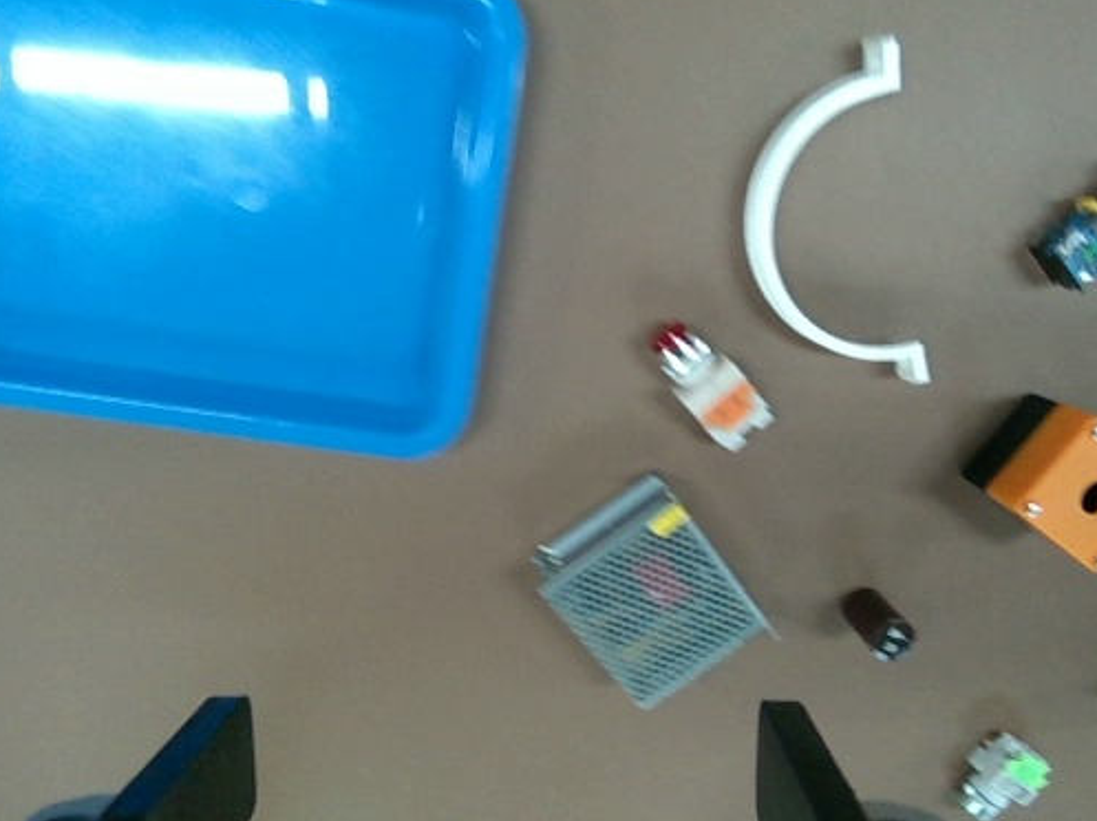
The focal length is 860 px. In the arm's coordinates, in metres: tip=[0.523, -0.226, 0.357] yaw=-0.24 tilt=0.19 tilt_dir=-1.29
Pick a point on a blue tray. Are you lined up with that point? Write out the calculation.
Blue tray: at (182, 155)
Spot straight below the gripper: (483, 379)
Error right in the image ~ -0.159 m
Error up in the image ~ 0.131 m
Image right, in the arm's axes = (cos(yaw), sin(yaw)) = (cos(-0.24), sin(-0.24)) = (0.971, -0.238)
Image up, in the arm's axes = (-sin(yaw), cos(yaw)) = (0.238, 0.971)
Move = error right * image right + error up * image up = -0.159 * (0.971, -0.238) + 0.131 * (0.238, 0.971) = (-0.123, 0.165) m
New position = tip + move = (0.523, -0.226) + (-0.123, 0.165) = (0.400, -0.061) m
Distance to move = sqrt((-0.123)**2 + 0.165**2) = 0.206 m
Lined up (within 0.02 m)? 0.206 >= 0.02, so no
